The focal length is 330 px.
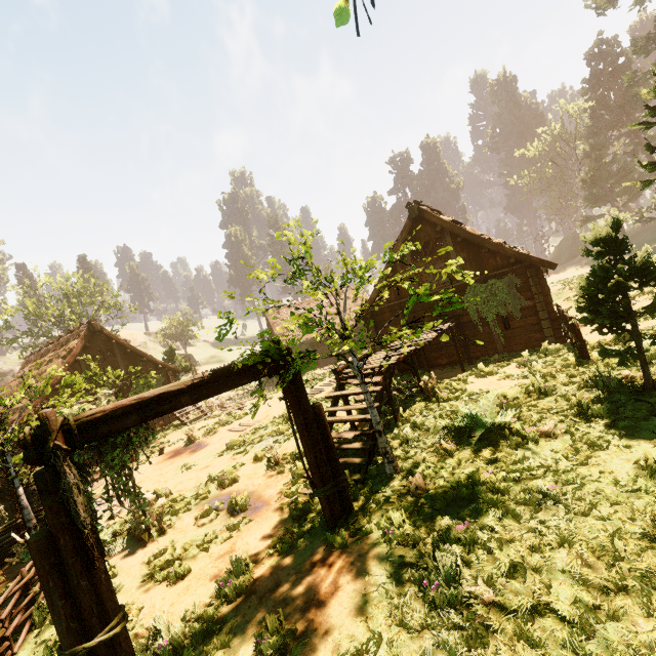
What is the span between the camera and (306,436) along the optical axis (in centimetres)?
597

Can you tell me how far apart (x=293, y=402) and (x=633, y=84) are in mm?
43227

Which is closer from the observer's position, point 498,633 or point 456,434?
point 498,633

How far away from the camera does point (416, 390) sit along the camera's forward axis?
37.9 feet

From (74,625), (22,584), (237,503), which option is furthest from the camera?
(237,503)

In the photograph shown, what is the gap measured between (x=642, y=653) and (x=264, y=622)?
3962 mm

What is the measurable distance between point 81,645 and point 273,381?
3169 cm

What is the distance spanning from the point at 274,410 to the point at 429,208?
12.9 m

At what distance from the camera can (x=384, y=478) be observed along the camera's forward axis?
6688 millimetres

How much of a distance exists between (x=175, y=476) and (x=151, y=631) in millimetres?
7487

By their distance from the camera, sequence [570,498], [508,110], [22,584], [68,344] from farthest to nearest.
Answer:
[508,110], [68,344], [22,584], [570,498]

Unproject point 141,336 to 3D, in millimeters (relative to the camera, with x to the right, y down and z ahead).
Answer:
(-39420, 1846, 69500)

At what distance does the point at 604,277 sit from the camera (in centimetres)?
634

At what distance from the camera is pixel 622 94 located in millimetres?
38250

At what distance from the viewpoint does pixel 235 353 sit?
68312mm

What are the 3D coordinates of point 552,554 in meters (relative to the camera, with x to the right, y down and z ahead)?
(2.66, 2.67, 3.88)

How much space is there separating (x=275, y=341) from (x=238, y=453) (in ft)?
25.9

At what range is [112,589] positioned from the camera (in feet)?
14.0

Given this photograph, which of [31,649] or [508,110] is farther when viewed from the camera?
[508,110]

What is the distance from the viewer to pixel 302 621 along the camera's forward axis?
169 inches

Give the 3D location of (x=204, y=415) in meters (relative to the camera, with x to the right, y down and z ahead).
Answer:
(-7.79, 5.53, 20.69)

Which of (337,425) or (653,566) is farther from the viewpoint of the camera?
(337,425)

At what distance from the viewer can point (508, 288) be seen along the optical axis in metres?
14.3
